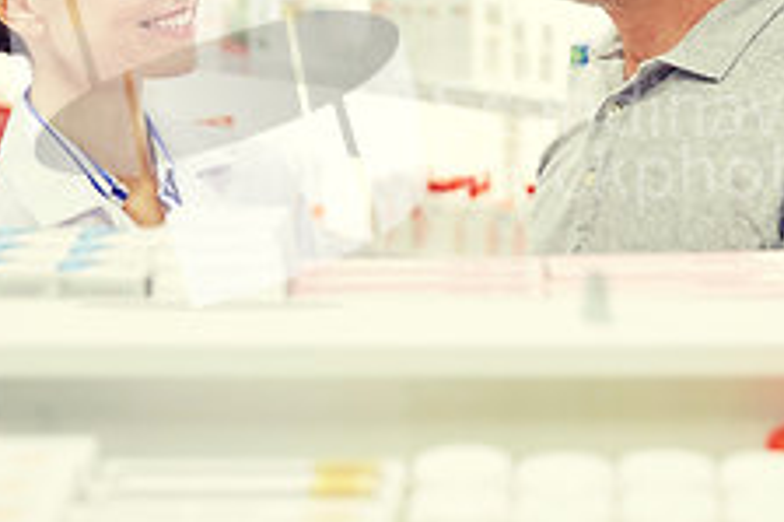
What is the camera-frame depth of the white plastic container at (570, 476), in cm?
121.5
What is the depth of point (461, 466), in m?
1.229
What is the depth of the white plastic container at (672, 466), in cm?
122.7
